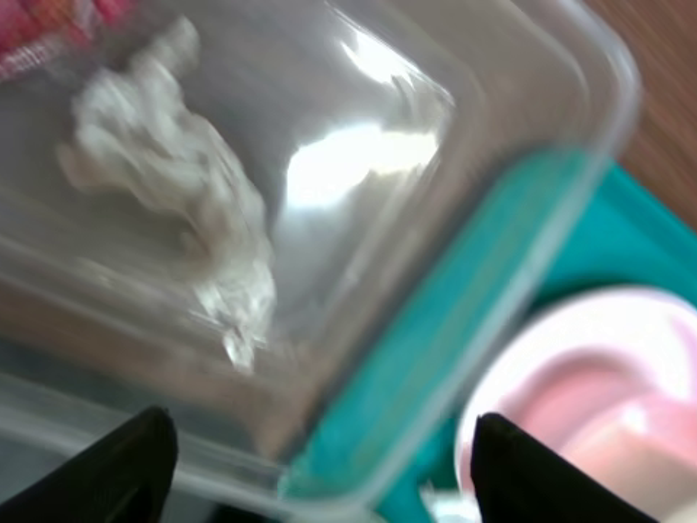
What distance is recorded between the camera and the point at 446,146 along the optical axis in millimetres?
243

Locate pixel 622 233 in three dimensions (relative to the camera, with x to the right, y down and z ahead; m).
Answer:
(0.161, -0.017, 0.285)

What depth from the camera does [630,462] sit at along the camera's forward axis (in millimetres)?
253

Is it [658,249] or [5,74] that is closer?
[5,74]

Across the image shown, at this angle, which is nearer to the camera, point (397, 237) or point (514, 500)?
point (514, 500)

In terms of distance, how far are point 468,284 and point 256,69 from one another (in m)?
0.160

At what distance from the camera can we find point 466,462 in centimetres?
28.3

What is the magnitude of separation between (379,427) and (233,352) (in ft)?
0.337

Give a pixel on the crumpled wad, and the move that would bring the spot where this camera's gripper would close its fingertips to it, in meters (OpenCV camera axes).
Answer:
(186, 196), offset (-0.065, -0.062, 0.108)

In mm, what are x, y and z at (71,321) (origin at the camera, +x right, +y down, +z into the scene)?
(-137, 30, 226)

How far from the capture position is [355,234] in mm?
246

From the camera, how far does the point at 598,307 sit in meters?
0.279

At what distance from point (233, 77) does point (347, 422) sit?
0.198m

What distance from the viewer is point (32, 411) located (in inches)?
9.23

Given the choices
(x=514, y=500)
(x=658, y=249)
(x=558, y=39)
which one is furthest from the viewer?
(x=658, y=249)

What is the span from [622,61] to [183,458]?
12.72 inches

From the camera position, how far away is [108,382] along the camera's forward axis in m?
0.240

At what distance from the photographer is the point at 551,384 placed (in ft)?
0.973
